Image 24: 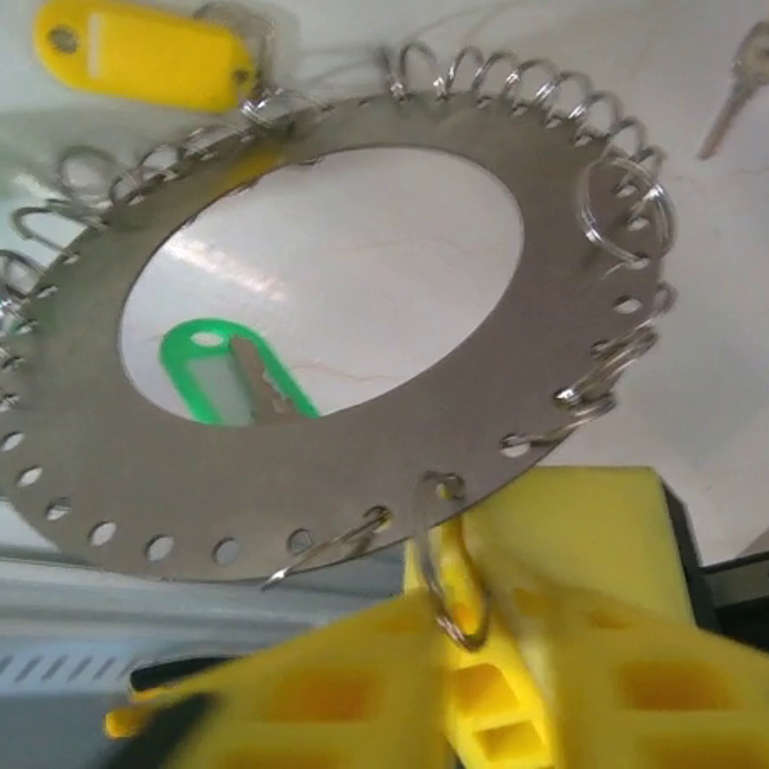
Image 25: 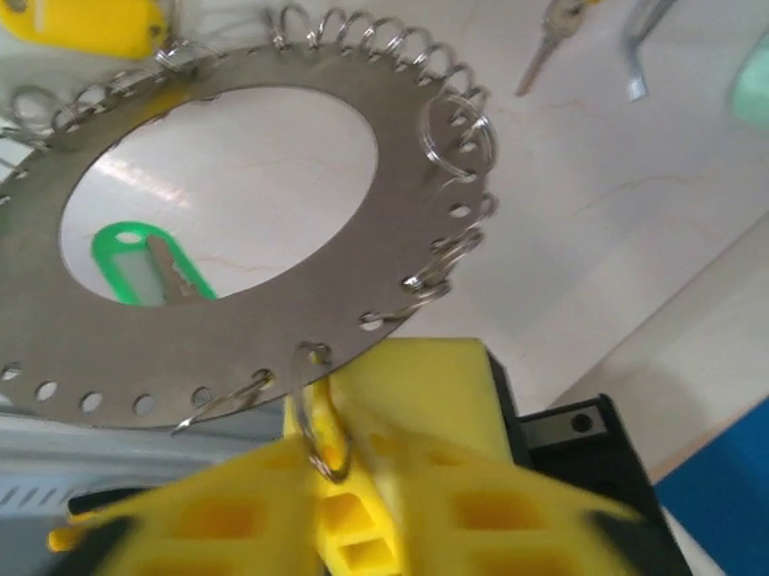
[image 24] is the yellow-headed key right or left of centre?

Left

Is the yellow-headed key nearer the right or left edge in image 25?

Left

